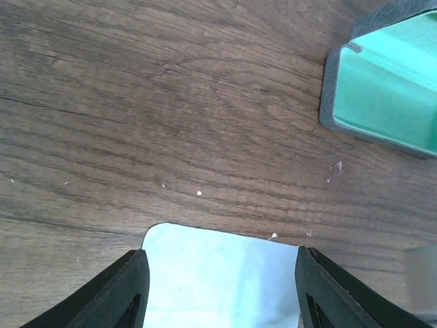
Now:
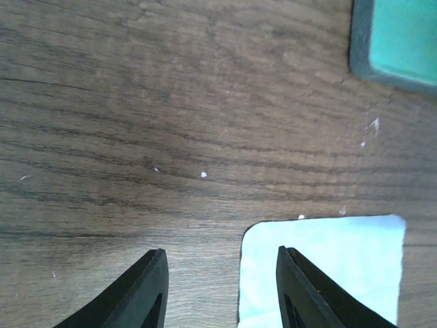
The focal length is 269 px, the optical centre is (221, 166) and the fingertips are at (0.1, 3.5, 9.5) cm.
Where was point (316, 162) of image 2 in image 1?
[289, 191]
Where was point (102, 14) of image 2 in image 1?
[137, 70]
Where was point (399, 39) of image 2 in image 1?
[357, 102]
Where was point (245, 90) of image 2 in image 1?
[236, 131]
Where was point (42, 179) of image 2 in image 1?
[79, 185]
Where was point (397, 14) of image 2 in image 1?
[356, 83]
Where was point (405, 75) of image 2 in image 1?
[361, 129]
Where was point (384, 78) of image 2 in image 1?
[345, 130]
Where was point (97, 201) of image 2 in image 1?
[117, 206]
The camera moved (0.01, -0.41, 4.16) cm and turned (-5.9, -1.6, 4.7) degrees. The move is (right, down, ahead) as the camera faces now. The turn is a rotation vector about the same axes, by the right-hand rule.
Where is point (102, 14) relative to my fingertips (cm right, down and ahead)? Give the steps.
Match in image 1: (137, 70)
Lens distortion: small
With the camera's turn undone = (137, 70) rotated by (5.9, 1.6, -4.7) degrees = (133, 46)
Parallax in y = 46 − 14 = 32 px
Pixels from centre = 46 − 166 = -120 px
Depth = (focal length × move down − pixels from centre × move ahead) / parallax = (269 × (-0.41) − (-120) × 4.16) / 32 = (-110.29 − (-499.2)) / 32 = 388.91 / 32 = 12.2 cm
Right of the camera = (x − centre x) × depth / focal length = (102 − 221) × 12.2 / 269 = -5.4 cm
Down from the camera = (y − centre y) × depth / focal length = (14 − 166) × 12.2 / 269 = -6.9 cm
From the fingertips = (right, down, depth) − fingertips = (-5.4, -6.9, 12.2) − (0.1, 3.5, 9.5) = (-5.5, -10.4, 2.7) cm
Between the fingers? no
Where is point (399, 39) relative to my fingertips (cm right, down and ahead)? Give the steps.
Match in image 1: (357, 102)
Lens distortion: small
With the camera's turn undone = (357, 102) rotated by (5.9, 1.6, -4.7) degrees = (364, 59)
Parallax in x = 364 − 399 = -35 px
Pixels from centre = 364 − 221 = 143 px
Depth = (focal length × move right − pixels from centre × move ahead) / parallax = (269 × 0.01 − 143 × 4.16) / (-35) = (2.69 − 594.88) / (-35) = -592.19 / (-35) = 16.9 cm
Right of the camera ≈ 11.4 cm
Down from the camera ≈ -8.1 cm
From the fingertips = (right, down, depth) − fingertips = (11.4, -8.1, 16.9) − (0.1, 3.5, 9.5) = (11.3, -11.6, 7.4) cm
Between the fingers? no
